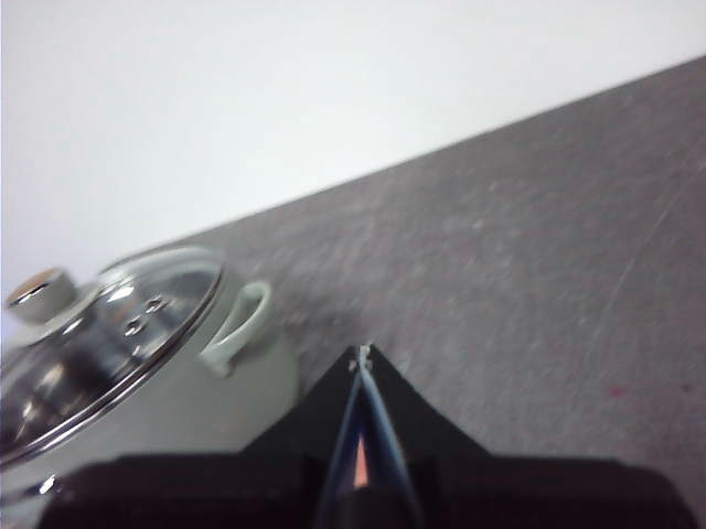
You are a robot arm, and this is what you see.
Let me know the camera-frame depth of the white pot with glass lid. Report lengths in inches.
12.1 inches
